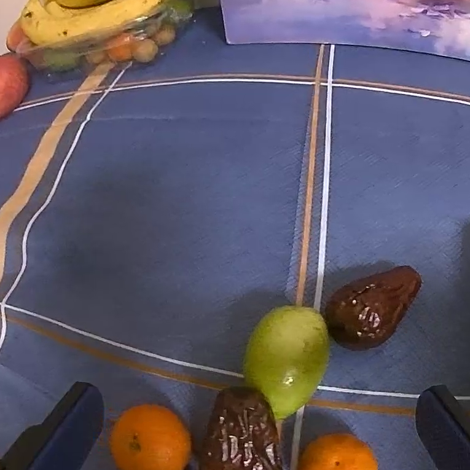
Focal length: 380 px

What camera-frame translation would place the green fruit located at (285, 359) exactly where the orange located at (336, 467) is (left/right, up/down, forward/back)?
Right by 2.1cm, down by 4.5cm and back by 1.6cm.
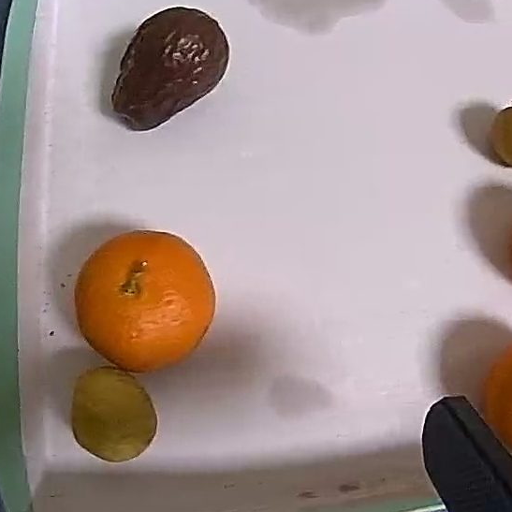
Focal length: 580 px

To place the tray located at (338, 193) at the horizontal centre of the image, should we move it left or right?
Left.
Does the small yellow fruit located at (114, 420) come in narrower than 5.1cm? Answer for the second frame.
Yes.
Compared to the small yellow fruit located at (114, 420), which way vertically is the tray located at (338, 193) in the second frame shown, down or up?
Up.
